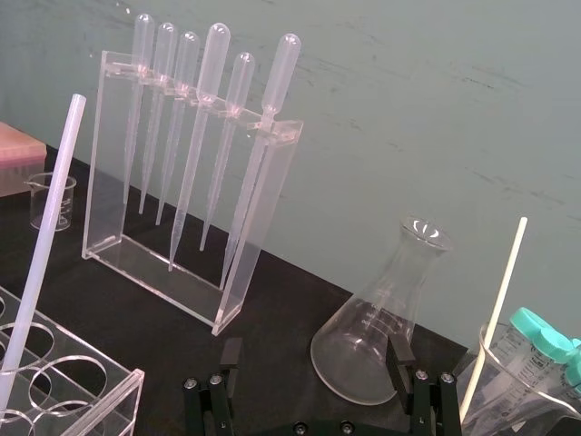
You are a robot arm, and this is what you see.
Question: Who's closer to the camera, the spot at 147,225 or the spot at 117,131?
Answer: I'd say the spot at 117,131.

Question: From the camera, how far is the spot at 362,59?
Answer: It's roughly 59.0 centimetres from the lens.

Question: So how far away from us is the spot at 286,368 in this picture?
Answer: It's roughly 30.2 centimetres from the lens.

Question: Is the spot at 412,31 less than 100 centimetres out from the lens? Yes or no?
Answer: Yes.

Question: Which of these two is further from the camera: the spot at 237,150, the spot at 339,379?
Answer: I think the spot at 237,150.

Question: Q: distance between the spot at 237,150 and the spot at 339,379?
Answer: roughly 51.5 centimetres

